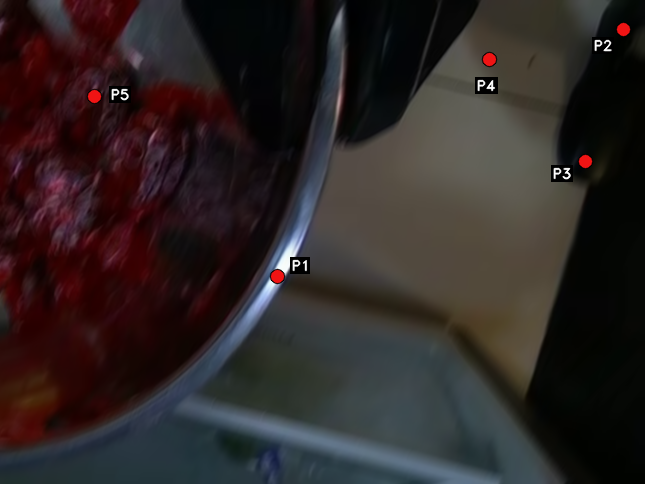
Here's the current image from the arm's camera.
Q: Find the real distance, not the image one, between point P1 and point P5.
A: 0.074 meters
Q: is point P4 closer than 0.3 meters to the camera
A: no
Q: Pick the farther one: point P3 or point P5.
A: point P3
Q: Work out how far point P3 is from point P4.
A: 0.137 meters
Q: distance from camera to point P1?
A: 0.096 meters
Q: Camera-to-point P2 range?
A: 0.594 meters
